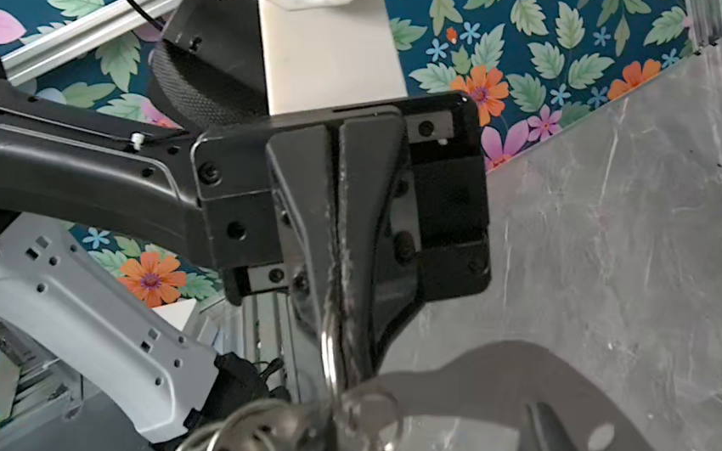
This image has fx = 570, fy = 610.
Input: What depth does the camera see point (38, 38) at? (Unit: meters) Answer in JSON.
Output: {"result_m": 0.660}
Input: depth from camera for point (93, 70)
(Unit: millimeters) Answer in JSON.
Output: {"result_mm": 690}
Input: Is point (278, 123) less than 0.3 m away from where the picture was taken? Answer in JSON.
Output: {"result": true}
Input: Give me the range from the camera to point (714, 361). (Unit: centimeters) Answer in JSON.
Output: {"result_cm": 48.6}
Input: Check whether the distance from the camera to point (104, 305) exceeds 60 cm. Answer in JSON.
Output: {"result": false}
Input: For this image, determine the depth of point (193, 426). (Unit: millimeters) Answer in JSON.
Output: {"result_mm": 516}
